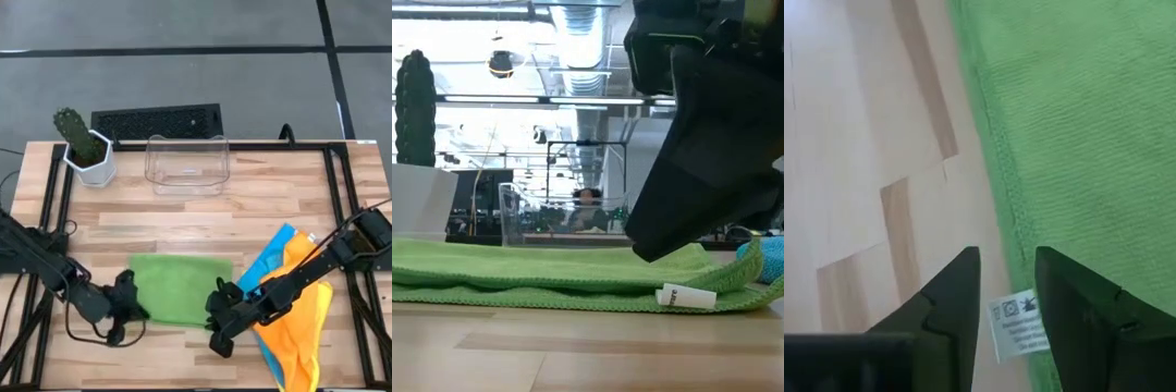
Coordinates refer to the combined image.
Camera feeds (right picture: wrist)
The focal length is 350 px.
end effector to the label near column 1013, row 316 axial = 1.2 centimeters.
